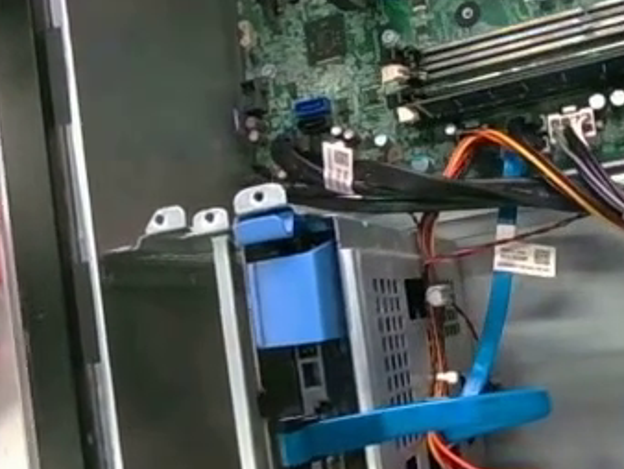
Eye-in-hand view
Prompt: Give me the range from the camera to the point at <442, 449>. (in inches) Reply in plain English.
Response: Estimated at 9.9 inches.

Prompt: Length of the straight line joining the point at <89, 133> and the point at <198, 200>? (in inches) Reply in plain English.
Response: My estimate is 3.1 inches.

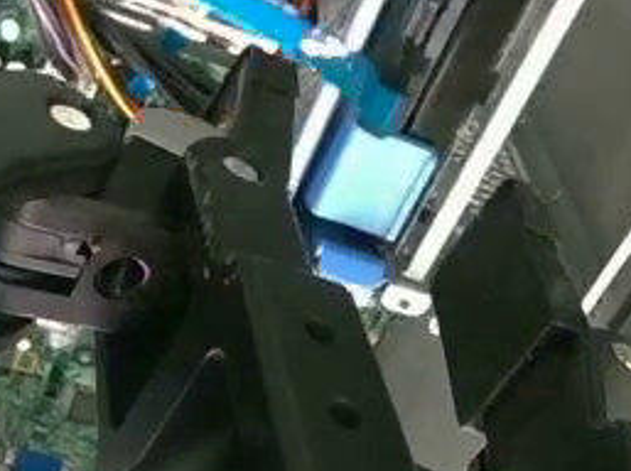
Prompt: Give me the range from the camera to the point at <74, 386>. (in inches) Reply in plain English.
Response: Estimated at 17.8 inches.

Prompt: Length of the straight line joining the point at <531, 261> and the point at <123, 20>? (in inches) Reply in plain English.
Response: My estimate is 8.2 inches.

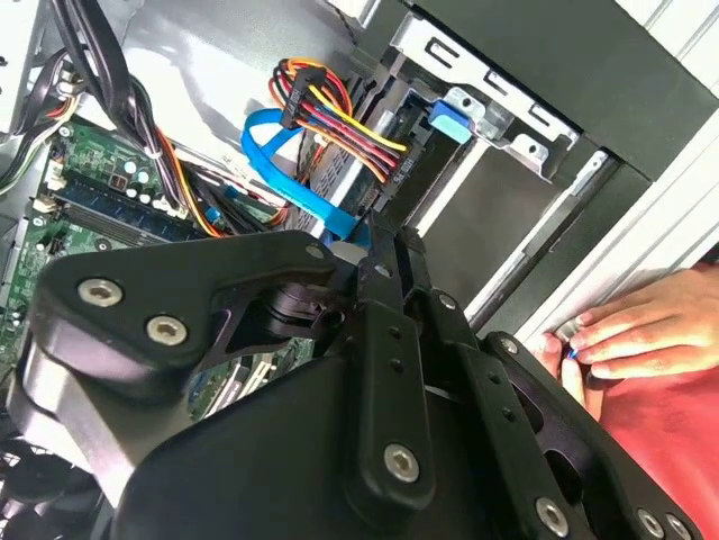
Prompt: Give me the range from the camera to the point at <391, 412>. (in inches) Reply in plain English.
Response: Estimated at 2.9 inches.

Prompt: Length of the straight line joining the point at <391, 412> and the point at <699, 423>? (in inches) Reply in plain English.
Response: My estimate is 24.3 inches.

